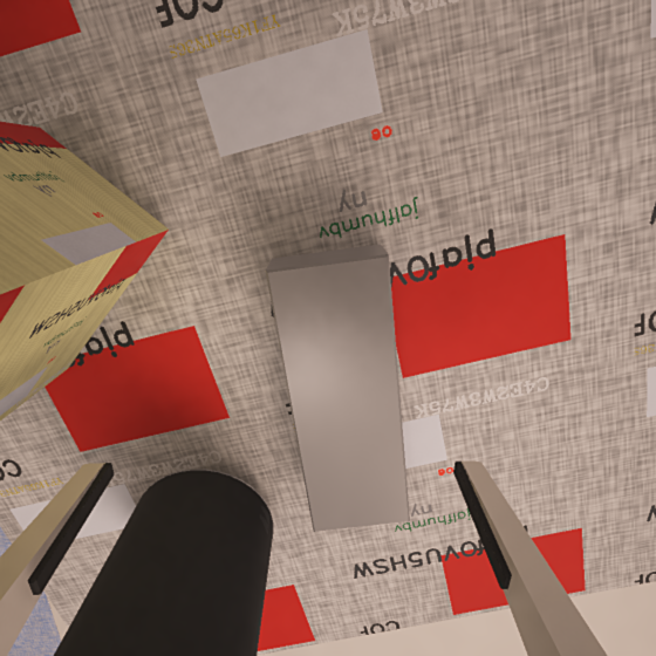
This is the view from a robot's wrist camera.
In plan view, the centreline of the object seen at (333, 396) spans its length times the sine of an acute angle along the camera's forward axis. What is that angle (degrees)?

83

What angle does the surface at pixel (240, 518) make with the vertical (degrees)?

0

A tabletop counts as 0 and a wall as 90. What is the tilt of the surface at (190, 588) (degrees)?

90

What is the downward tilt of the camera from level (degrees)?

70

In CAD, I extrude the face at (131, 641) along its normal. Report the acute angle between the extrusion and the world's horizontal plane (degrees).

0

